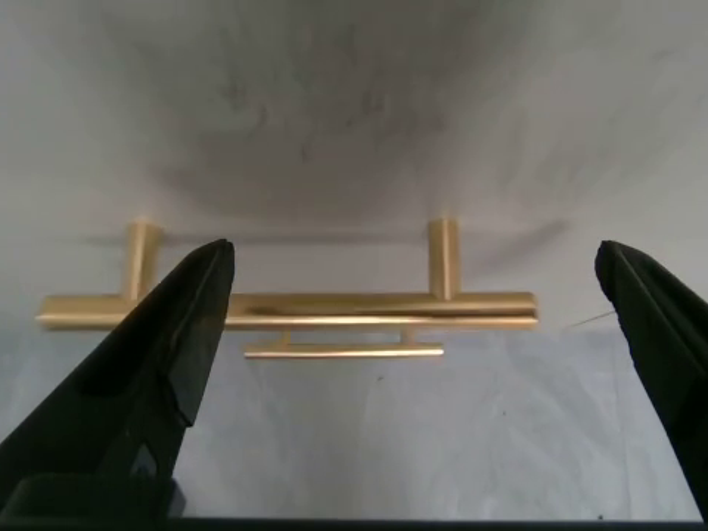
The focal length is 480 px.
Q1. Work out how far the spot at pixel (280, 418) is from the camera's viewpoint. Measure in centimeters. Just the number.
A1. 53.8

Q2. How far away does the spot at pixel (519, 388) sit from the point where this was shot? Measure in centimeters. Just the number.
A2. 53.3

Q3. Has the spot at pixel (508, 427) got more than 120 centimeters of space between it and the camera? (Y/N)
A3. N.

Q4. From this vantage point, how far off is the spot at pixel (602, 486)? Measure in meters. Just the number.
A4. 0.508

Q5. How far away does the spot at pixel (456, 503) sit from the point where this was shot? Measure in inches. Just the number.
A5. 20.1

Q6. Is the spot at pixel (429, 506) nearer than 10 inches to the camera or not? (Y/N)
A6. N.

